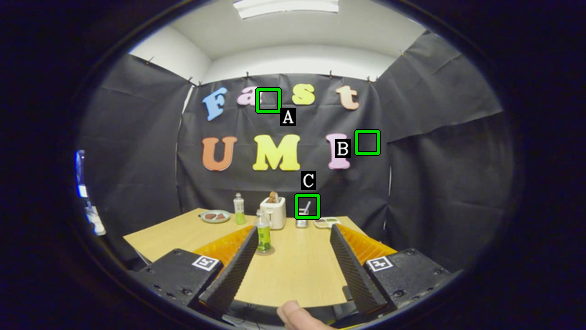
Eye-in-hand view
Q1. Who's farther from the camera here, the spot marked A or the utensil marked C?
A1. The spot marked A

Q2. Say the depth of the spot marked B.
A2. ~107.2 cm

